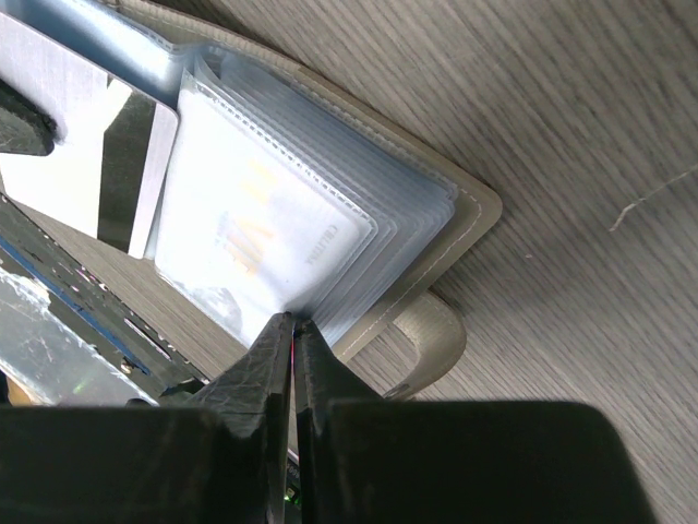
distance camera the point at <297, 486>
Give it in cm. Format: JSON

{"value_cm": 30.9}

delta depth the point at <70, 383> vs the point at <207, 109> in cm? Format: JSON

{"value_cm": 35.8}

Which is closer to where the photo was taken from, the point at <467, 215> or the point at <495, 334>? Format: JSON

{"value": "point at <467, 215>"}

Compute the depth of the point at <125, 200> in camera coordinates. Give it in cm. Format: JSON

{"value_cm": 14.0}

